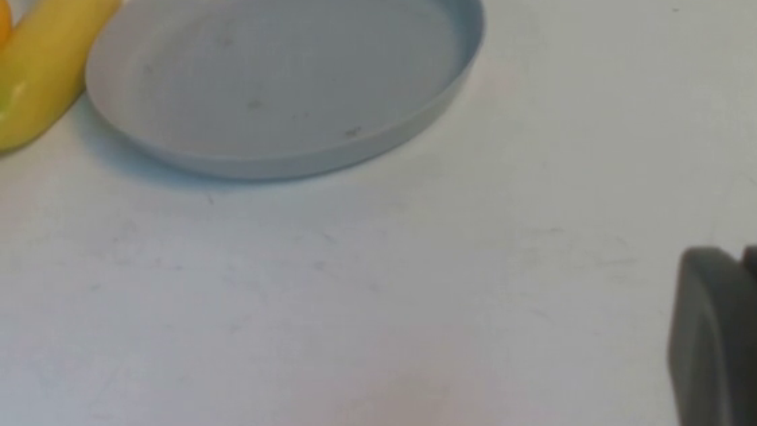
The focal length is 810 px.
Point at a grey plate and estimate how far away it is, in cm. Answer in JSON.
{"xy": [294, 57], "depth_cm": 41.5}
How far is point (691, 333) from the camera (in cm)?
10.0
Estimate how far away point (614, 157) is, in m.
0.344
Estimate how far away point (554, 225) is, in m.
0.318
